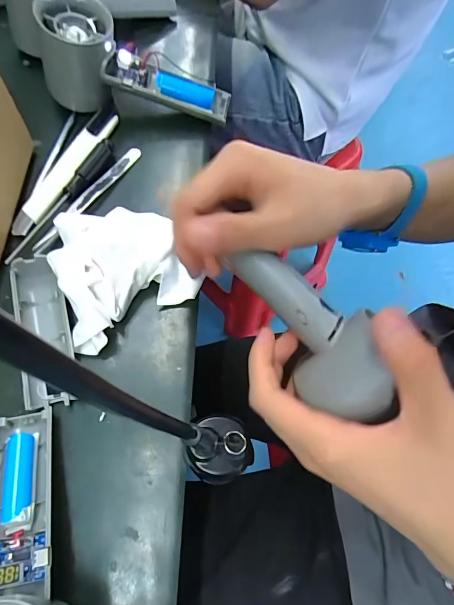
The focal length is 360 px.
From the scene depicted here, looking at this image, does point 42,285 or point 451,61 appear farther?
point 451,61

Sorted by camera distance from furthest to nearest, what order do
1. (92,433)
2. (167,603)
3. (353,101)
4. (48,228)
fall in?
(353,101) > (48,228) > (92,433) > (167,603)

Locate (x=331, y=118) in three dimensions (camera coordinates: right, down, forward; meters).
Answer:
(0.157, -0.270, 0.657)

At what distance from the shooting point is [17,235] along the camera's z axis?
0.920ft

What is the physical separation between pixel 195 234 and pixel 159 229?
91 mm

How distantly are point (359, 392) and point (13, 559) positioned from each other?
201mm

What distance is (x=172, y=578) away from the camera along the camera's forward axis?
0.17m

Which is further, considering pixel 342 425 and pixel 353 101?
pixel 353 101

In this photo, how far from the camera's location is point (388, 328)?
0.567ft

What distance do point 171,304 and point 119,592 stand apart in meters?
0.18

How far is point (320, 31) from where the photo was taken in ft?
1.93

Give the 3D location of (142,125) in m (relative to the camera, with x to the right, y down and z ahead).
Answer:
(-0.082, -0.155, 0.375)

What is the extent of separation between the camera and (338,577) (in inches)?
11.03

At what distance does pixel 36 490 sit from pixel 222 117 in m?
0.33

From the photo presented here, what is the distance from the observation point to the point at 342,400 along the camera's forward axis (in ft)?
0.64

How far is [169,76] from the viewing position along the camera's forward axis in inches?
13.76

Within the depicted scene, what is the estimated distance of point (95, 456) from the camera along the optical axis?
0.671ft

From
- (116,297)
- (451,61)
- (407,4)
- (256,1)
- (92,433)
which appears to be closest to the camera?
(92,433)

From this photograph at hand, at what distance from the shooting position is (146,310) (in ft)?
0.86

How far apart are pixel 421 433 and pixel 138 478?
15.5 centimetres

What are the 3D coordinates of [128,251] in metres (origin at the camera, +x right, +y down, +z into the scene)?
(-0.071, -0.031, 0.263)

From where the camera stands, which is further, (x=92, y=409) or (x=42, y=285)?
(x=42, y=285)

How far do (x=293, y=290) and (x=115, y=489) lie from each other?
158 millimetres
